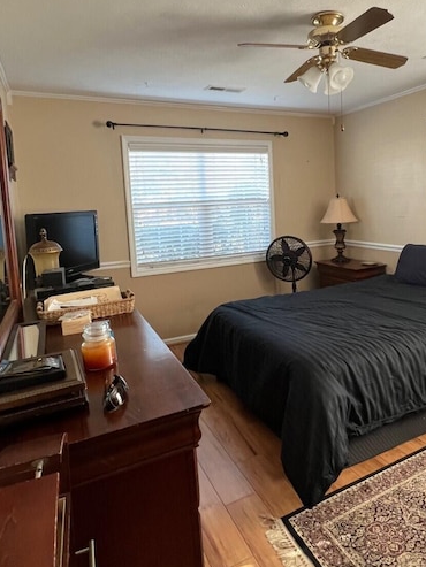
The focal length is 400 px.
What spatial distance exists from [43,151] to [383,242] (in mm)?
3464

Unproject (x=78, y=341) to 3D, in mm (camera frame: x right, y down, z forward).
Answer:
(-480, 194, 1552)

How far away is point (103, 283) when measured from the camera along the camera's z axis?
2.42 meters

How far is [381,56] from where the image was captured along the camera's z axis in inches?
74.4

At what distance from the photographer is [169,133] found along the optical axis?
383 centimetres

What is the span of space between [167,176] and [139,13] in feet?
6.52

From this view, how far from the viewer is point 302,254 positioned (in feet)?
13.8

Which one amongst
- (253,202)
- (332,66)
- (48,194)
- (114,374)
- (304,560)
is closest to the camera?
(114,374)

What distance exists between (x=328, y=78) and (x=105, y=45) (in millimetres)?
1403

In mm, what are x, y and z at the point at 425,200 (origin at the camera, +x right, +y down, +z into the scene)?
(2055, -811, 3532)

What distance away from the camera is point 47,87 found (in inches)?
129

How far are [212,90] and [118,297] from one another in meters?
2.33

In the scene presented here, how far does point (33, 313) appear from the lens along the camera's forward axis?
206cm

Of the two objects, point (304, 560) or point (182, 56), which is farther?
point (182, 56)

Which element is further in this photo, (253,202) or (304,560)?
(253,202)

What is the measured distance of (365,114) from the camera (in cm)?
402

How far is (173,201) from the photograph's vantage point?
4.01 m

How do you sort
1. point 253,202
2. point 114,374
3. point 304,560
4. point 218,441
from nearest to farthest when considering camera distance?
1. point 114,374
2. point 304,560
3. point 218,441
4. point 253,202

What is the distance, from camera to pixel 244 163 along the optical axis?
13.7ft

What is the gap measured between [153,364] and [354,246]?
3839 mm

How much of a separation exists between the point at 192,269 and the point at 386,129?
2.50 m

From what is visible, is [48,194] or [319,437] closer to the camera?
[319,437]

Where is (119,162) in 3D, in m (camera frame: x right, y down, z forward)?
(-0.87, -1.17, 3.74)
